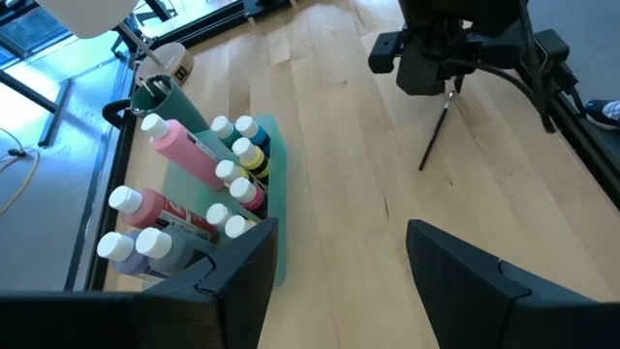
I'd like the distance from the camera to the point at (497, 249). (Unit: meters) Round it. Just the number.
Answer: 0.35
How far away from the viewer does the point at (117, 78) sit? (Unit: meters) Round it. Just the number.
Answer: 2.64
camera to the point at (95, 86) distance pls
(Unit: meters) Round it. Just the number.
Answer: 2.69
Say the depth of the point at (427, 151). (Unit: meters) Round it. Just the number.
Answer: 0.43
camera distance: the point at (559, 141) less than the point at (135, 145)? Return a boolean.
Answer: true
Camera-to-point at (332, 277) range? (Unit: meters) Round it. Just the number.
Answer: 0.40
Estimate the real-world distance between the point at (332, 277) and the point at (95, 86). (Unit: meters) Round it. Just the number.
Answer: 3.11
